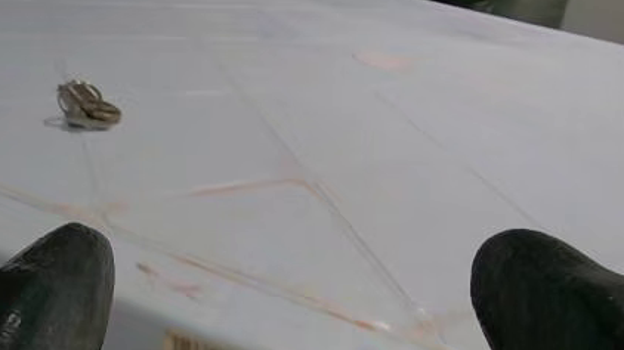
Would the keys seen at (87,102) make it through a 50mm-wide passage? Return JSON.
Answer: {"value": true}
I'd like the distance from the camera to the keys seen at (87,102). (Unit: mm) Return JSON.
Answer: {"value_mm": 318}
